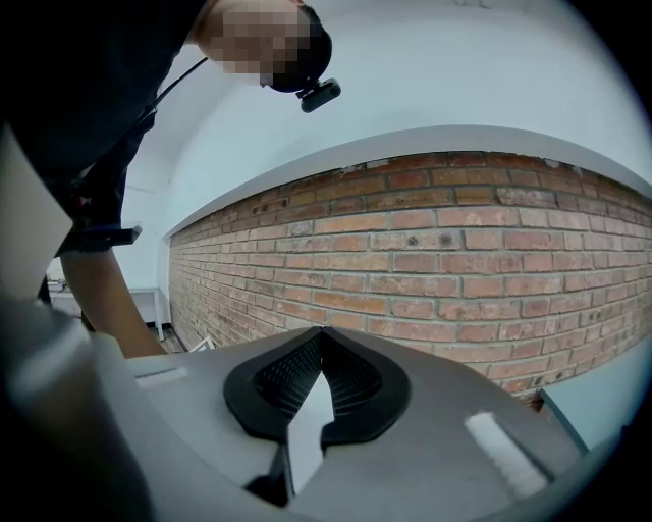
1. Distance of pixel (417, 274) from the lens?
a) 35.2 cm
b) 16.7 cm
a)
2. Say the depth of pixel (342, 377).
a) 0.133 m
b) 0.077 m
b)
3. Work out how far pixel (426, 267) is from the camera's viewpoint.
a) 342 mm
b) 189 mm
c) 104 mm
a)
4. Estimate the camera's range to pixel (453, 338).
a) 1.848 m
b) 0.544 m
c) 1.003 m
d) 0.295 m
d)
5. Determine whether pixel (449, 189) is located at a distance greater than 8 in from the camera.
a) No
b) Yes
b)
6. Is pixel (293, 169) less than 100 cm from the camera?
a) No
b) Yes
b)
